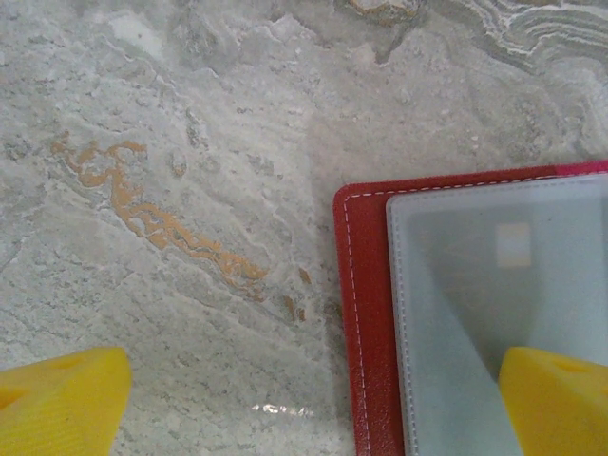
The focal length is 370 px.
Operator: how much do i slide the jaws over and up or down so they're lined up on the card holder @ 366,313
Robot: Move 1.4 cm right and 0.7 cm up.
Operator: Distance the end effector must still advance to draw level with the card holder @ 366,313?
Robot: 1.3 cm more.
